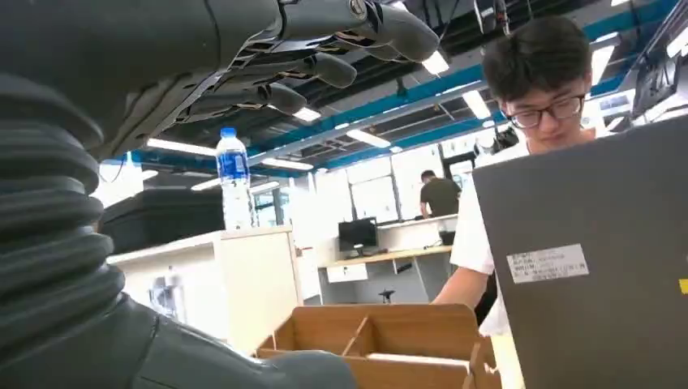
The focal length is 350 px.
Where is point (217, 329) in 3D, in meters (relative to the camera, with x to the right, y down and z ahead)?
(-0.307, 0.327, 0.860)

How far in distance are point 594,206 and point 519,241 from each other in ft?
0.237

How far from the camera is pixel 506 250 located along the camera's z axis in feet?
1.181

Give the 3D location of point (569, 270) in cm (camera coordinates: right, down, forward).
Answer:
(21.9, 7.2, 33.9)

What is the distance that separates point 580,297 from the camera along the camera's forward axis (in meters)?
0.338

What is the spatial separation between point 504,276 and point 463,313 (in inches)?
4.63

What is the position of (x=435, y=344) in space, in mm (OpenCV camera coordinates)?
(76, 121, 288)

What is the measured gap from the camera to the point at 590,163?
0.315 meters

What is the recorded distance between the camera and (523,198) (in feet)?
1.131

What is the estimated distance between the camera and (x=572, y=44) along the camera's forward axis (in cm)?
55.3

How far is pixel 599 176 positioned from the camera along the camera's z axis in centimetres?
31.4

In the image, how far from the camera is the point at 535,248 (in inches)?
13.72

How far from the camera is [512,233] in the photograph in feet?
1.166

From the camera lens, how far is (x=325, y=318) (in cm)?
35.2

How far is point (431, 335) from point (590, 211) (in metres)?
0.189
